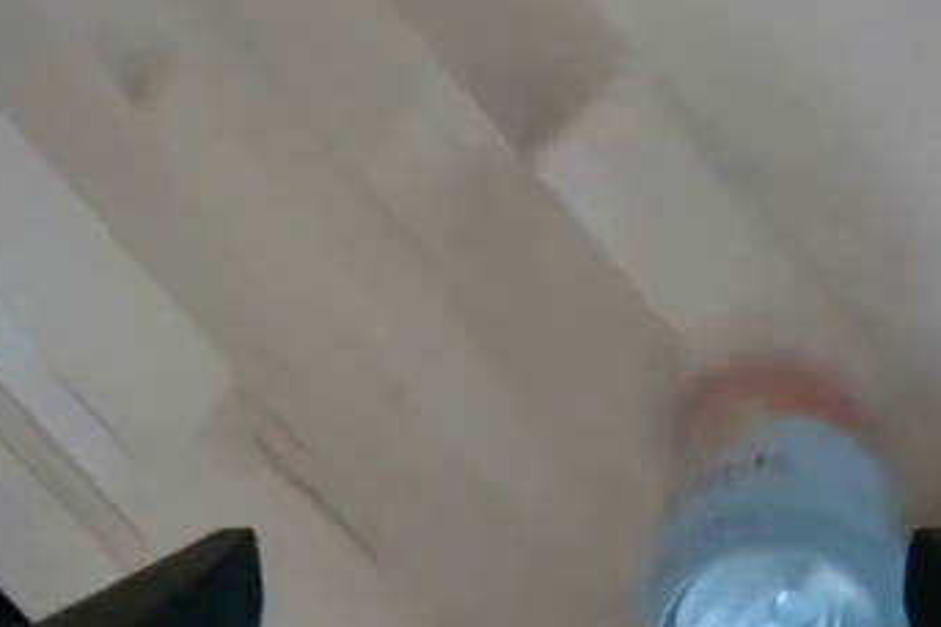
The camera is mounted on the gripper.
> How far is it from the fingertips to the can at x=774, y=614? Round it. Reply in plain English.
From the fingertips, the distance to the can at x=774, y=614 comes to 4 inches.
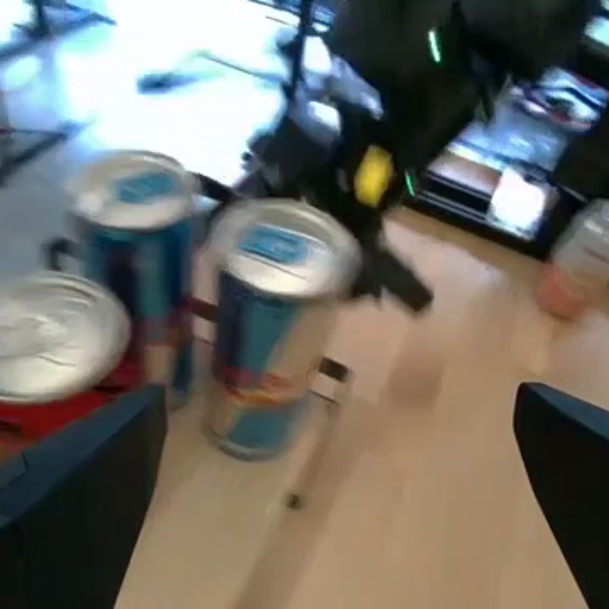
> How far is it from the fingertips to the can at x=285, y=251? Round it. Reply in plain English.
From the fingertips, the distance to the can at x=285, y=251 comes to 4 inches.
